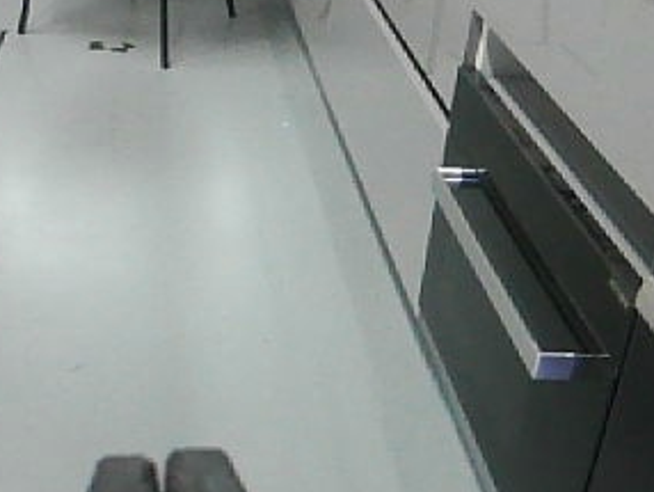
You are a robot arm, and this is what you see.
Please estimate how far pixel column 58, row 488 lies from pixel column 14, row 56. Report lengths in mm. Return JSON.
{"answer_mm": 1688}
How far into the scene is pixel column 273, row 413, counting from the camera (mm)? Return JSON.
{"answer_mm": 1653}
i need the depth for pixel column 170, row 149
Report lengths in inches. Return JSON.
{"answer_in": 96.5}
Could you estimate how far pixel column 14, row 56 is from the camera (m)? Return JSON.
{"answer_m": 2.867}
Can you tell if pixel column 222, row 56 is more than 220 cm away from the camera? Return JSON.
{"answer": true}
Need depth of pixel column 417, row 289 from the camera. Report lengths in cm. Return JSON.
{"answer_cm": 181.4}
